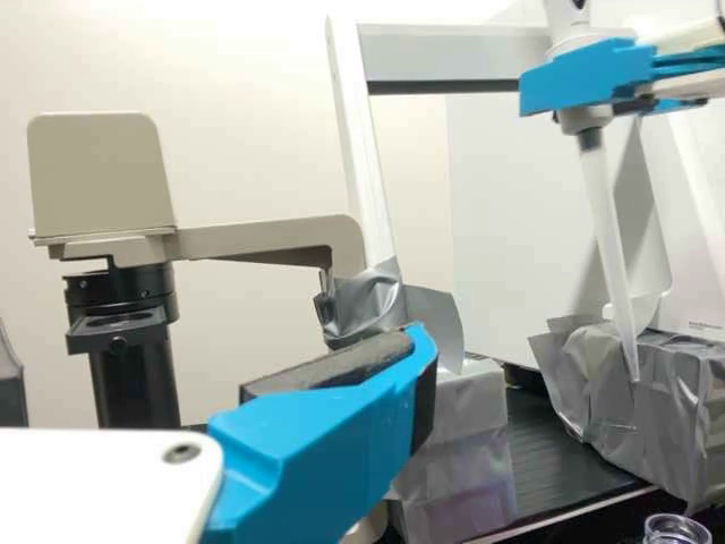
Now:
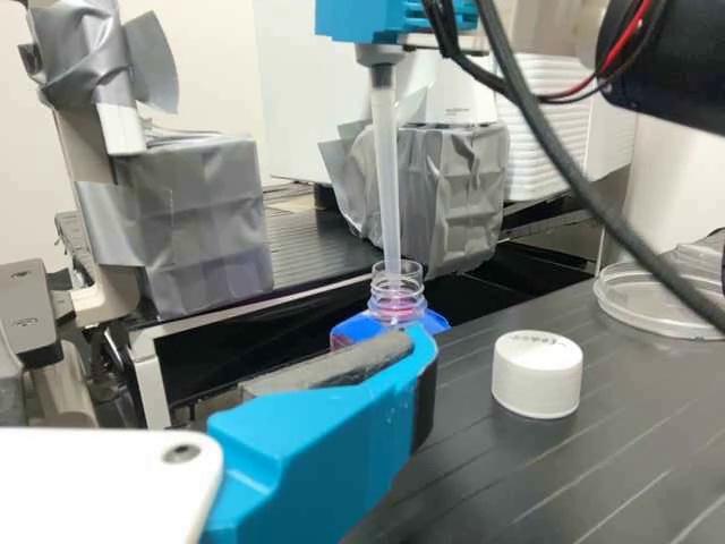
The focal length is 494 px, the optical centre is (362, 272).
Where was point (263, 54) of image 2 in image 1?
[458, 241]
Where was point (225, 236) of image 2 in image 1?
[473, 467]
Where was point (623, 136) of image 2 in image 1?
out of view
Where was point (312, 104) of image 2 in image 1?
[510, 290]
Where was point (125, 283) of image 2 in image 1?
[376, 511]
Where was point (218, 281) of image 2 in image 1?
[464, 514]
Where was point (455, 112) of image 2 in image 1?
[703, 327]
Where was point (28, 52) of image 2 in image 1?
[320, 302]
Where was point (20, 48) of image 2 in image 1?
[314, 300]
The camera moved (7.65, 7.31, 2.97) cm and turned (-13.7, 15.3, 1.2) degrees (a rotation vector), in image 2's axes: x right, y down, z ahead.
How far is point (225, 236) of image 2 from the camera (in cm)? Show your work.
In image 1: (473, 467)
Lens distortion: small
Corrected for the turn = (473, 467) rotated by (13.7, -15.3, -1.2) degrees = (339, 336)
Parallax in x = 339 − 225 = 114 px
Pixels from centre = 339 − 362 = -23 px
Depth = (focal length × move right − pixels from centre × move ahead) ÷ parallax = (494 × 7.65 − (-23) × 2.97) ÷ 114 = (3779.1 − (-68.31)) ÷ 114 = 3847.41 ÷ 114 = 33.7 cm
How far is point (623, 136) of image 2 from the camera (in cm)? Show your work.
In image 1: out of view, so can't triangulate
Estimated depth ≈ 61.9 cm
